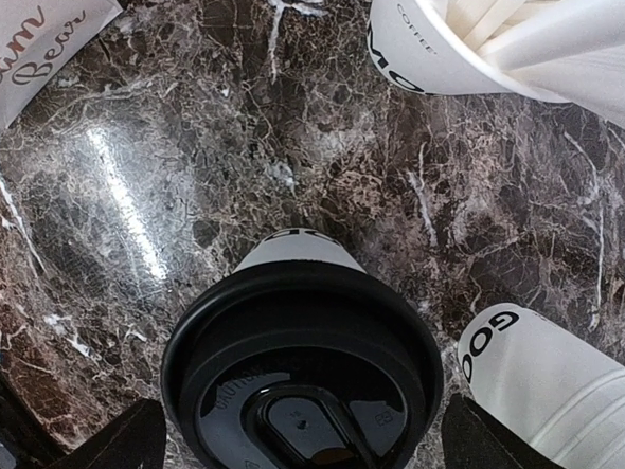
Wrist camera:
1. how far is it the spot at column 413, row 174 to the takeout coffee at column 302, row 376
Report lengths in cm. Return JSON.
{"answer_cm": 14.4}
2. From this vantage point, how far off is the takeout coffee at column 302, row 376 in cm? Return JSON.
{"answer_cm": 8.7}
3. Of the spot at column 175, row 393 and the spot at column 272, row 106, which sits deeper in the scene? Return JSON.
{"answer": "spot at column 272, row 106"}
